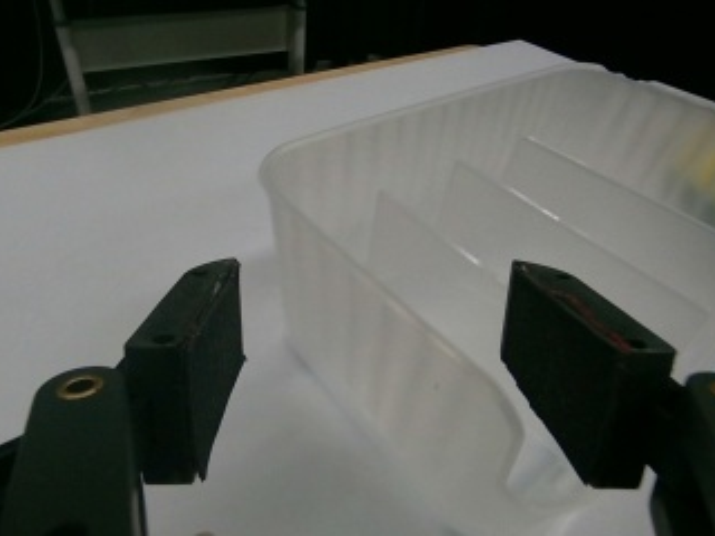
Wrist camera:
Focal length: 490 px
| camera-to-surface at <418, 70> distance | 52.9 cm |
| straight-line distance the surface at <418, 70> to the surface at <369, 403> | 44.3 cm |
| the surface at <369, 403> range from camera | 17.7 cm |
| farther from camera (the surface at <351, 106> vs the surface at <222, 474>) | the surface at <351, 106> |
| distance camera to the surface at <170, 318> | 7.5 cm |
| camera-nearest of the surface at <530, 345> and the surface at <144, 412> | the surface at <144, 412> |
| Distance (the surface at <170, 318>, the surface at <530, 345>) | 6.6 cm |
